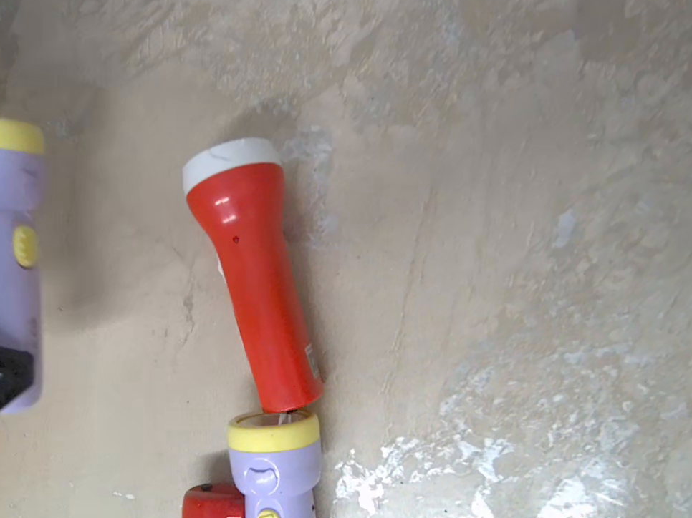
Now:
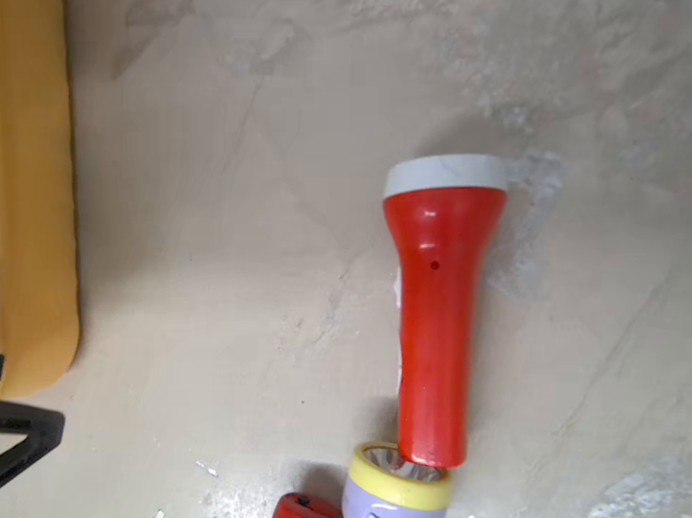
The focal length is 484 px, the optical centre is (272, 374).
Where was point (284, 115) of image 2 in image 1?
[105, 161]
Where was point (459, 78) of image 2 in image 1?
[230, 89]
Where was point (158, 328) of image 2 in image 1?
[49, 382]
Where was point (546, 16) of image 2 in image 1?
[278, 23]
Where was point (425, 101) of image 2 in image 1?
[210, 115]
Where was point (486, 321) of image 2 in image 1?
[311, 277]
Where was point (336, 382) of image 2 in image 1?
[210, 374]
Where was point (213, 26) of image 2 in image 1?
[27, 108]
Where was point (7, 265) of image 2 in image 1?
out of view
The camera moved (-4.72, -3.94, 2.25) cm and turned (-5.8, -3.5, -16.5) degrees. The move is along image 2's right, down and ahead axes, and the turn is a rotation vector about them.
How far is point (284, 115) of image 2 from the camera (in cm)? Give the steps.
Match in image 1: (105, 161)
Lens distortion: small, but non-square pixels can throw off triangulation
Estimated depth ≈ 25.3 cm
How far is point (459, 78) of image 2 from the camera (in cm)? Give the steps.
Match in image 1: (230, 89)
Lens distortion: small, but non-square pixels can throw off triangulation
Estimated depth ≈ 21.8 cm
